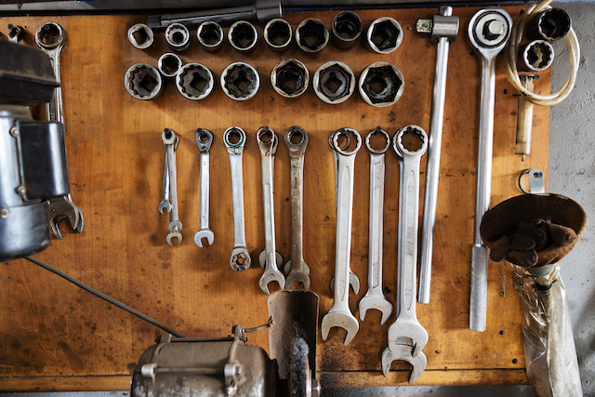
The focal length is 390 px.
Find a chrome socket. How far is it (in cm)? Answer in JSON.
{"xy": [381, 85], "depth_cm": 56.7}
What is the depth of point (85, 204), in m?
0.59
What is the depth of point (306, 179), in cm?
57.6
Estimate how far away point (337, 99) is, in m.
0.55
